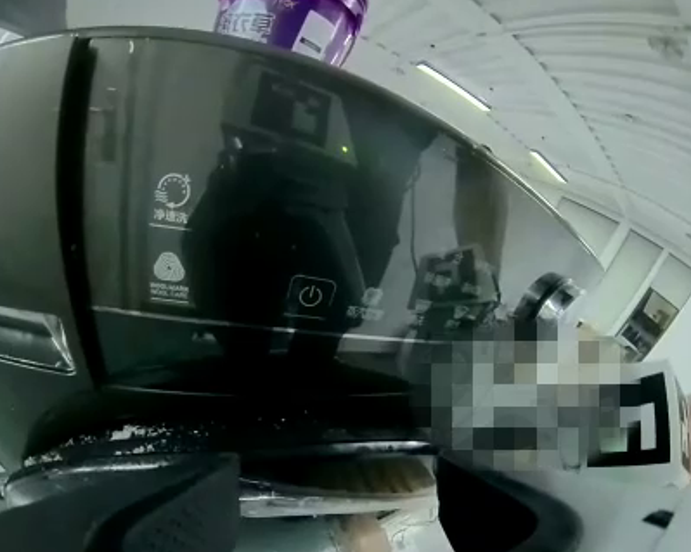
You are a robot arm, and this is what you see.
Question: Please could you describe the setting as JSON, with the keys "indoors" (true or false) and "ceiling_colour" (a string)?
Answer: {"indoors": true, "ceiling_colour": "white"}

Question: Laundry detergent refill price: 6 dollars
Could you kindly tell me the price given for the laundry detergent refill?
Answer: 6 dollars

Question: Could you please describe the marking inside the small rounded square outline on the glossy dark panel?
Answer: It is a power symbol, a broken circle with a short vertical line at the top.

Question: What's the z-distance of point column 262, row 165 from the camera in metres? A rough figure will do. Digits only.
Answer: 0.08

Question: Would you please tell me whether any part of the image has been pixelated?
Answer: Yes, a patch at the lower right is obscured by coarse pixelation.

